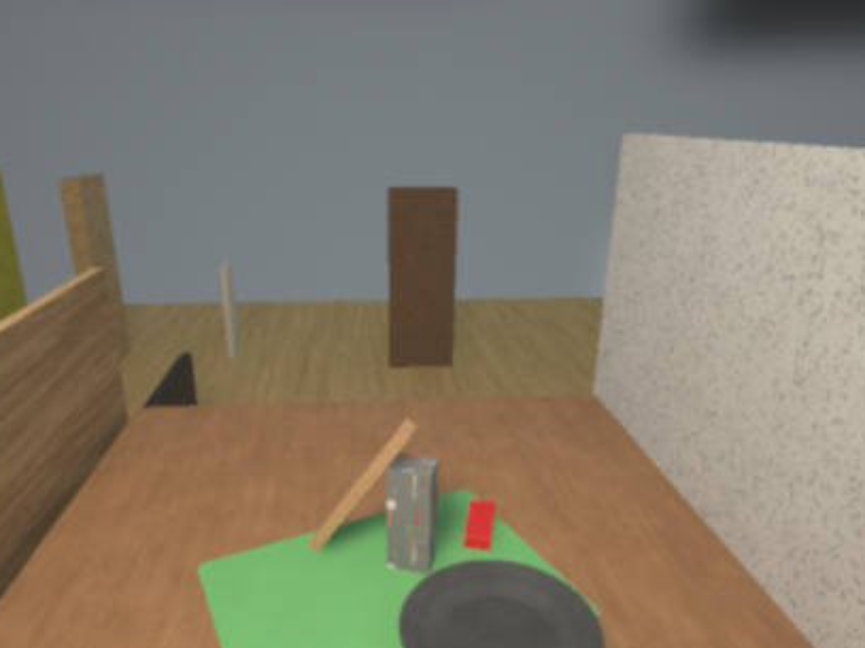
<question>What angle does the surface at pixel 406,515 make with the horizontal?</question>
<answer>90°</answer>
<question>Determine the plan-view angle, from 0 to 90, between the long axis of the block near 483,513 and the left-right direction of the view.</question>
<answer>81°</answer>
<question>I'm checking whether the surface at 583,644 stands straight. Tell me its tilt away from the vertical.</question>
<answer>68°</answer>
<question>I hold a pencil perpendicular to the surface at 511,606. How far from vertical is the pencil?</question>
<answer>2°</answer>
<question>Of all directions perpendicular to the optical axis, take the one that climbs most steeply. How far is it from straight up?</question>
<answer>18°</answer>
